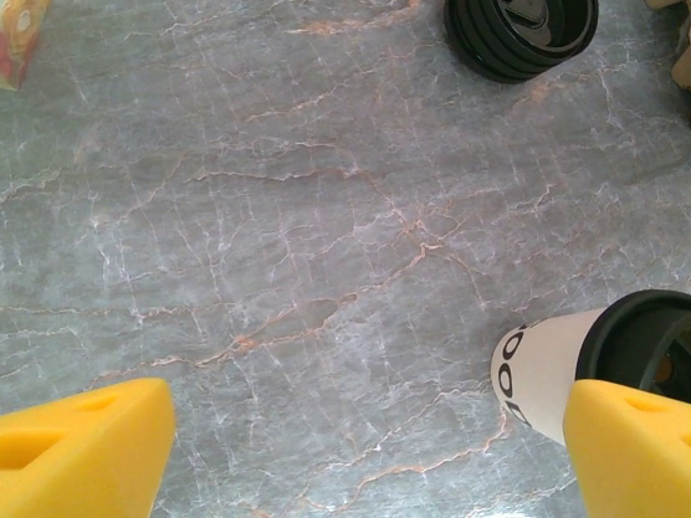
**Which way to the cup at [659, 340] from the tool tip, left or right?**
Right

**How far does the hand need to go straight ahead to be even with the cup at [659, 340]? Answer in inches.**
~3.5 in

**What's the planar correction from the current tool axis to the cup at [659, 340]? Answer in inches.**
Right by 4.7 in, down by 2.3 in

